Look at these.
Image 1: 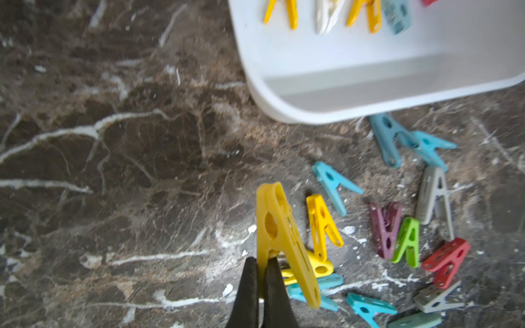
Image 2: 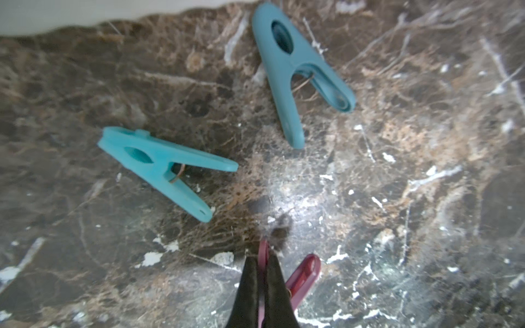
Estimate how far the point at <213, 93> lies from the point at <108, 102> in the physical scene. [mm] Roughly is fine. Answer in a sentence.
The distance from the point at <108, 102> to the point at <213, 93> is 45 mm.
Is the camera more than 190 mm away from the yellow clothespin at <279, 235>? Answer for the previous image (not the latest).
No.
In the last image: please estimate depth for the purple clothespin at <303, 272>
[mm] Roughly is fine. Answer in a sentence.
The purple clothespin at <303, 272> is at a depth of 92 mm.
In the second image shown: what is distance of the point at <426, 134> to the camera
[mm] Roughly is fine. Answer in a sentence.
From the lens, the point at <426, 134> is about 114 mm away.
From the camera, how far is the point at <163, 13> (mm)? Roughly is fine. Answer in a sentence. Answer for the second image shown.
Looking through the camera, the point at <163, 13> is about 77 mm away.
